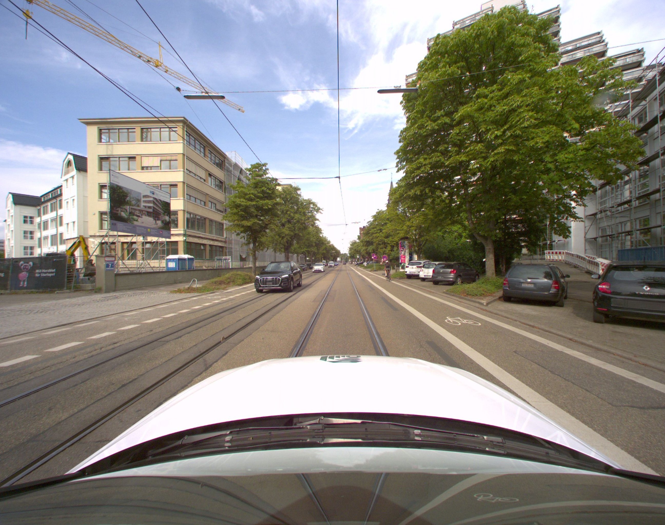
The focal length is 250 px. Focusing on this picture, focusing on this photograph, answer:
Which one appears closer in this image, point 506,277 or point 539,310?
point 539,310

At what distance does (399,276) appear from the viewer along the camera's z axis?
22.8 m

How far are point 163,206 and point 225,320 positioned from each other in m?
16.7

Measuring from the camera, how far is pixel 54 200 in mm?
58556

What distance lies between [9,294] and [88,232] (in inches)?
1057

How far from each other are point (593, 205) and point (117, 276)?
36.3 metres

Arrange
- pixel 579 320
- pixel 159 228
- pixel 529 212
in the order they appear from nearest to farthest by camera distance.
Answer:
pixel 579 320, pixel 529 212, pixel 159 228

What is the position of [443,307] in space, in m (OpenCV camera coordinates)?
(3.52, 1.52, 8.24)

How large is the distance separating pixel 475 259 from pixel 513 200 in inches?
454

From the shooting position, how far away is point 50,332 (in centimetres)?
615

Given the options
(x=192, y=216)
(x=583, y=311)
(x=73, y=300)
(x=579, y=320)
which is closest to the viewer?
(x=579, y=320)

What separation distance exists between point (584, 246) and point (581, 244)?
0.94ft

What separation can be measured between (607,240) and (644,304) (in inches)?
914

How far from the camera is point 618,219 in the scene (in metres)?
19.0

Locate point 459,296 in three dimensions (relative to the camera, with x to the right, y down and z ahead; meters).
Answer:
(5.06, 1.45, 10.25)

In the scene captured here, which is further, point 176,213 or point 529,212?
point 176,213

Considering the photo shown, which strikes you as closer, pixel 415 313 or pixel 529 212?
pixel 415 313

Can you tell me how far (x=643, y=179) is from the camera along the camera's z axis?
18079mm

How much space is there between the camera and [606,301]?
592cm

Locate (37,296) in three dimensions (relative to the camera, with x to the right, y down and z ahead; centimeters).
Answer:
(-1498, 173, 1245)

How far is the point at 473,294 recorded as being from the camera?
10.2m

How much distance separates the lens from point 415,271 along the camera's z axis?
2114 centimetres

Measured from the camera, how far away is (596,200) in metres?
21.8
